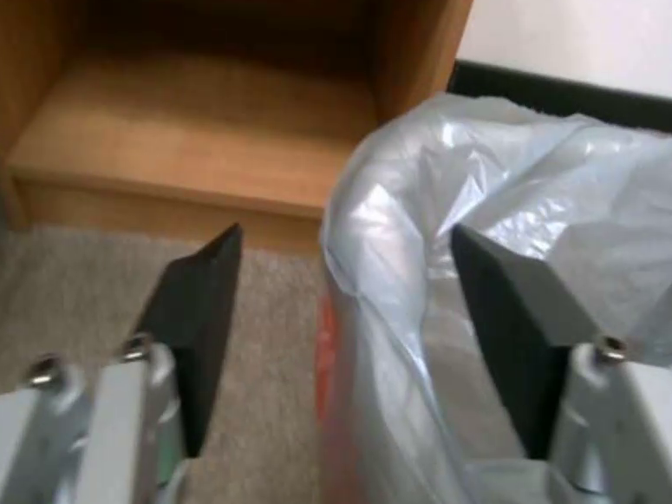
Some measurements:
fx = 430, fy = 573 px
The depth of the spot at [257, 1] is 54.6 centimetres.
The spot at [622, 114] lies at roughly 73.3 centimetres from the camera.
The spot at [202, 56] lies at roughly 48.5 centimetres from the camera.
